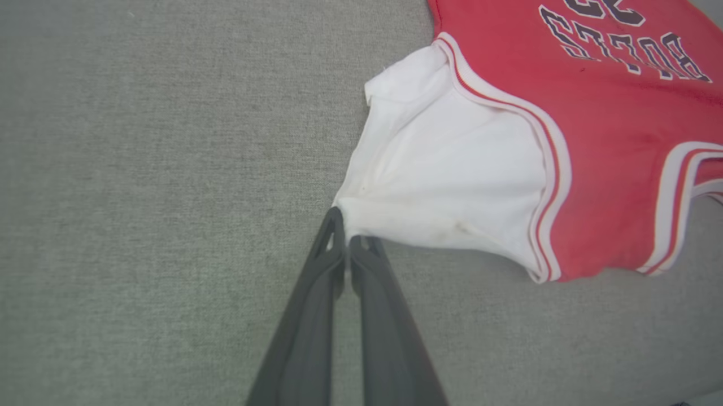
Checking: how far is point <519, 94> from point <282, 206>?
Options: 12 in | 3 in | 25 in | 6 in
6 in
Which of point <282, 206> and point <519, 94> is at the front, depth-wise?
Options: point <519, 94> | point <282, 206>
point <282, 206>
Can you measure point <506, 193> to point <188, 151>?
Options: 6 in | 9 in
6 in
Could you figure out which of point <188, 151> and point <408, 333> is farther away?
Options: point <408, 333> | point <188, 151>
point <188, 151>
How far back from the lens is point <621, 338>?
Options: 51 in | 6 in | 12 in | 25 in
6 in
I need to know if point <112, 133> is closer than 10 in to the camera.
Options: No | Yes
Yes
Point <506, 193> — depth?
Options: 3 in | 5 in
5 in
Length of the straight line joining point <408, 333> and point <621, 338>?
Options: 1 in | 2 in | 7 in | 3 in
7 in
